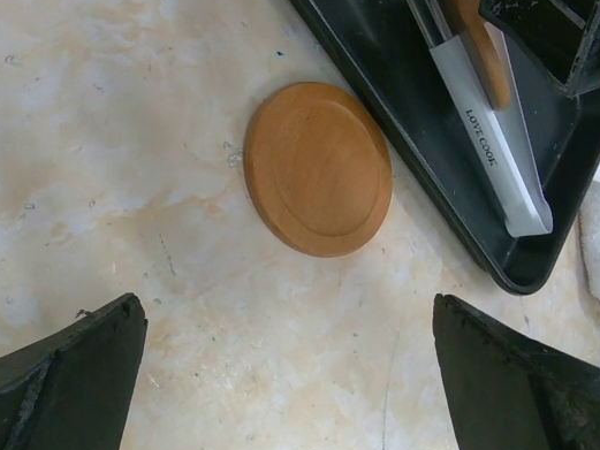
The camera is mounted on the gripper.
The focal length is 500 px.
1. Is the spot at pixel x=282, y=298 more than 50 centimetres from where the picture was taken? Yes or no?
no
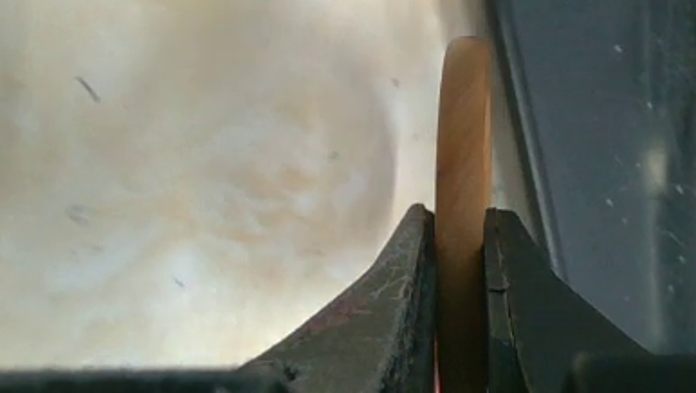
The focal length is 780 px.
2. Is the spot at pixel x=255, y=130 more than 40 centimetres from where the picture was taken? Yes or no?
no
